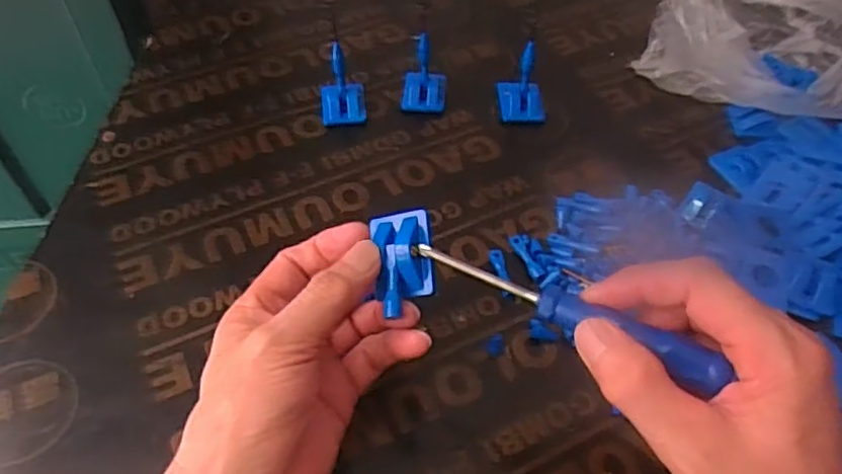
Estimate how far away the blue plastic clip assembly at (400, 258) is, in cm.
33.1
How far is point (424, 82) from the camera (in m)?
0.508
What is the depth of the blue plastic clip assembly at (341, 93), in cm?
51.2
